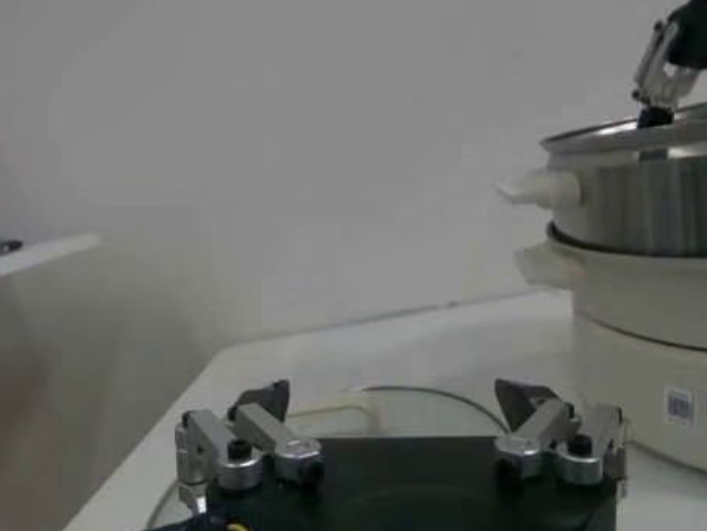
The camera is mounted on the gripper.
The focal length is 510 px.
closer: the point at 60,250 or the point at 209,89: the point at 60,250
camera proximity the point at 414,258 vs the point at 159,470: the point at 159,470
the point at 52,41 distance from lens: 71.1cm
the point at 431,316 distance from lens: 71.6cm
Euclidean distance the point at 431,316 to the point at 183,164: 41.0cm
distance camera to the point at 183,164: 73.1cm
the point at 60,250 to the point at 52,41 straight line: 32.4cm
